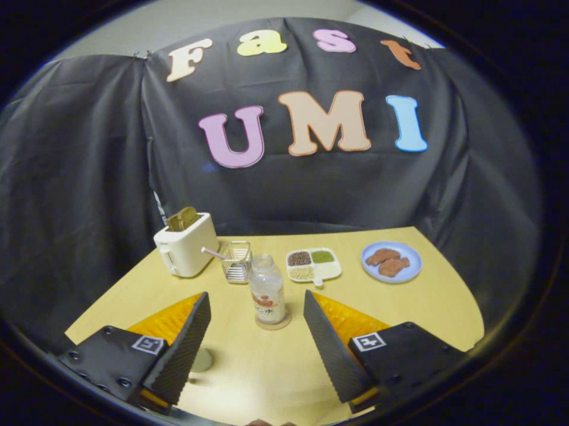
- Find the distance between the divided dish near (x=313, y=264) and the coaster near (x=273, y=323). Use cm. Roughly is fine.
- 25 cm.
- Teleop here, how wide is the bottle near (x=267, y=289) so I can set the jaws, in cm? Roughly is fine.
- 6 cm.
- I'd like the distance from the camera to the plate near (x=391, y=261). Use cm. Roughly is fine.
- 46 cm.
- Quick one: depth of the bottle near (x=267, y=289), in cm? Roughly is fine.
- 31 cm.
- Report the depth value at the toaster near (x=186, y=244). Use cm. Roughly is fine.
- 55 cm.
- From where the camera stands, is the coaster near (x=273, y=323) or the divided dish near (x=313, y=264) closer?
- The coaster.
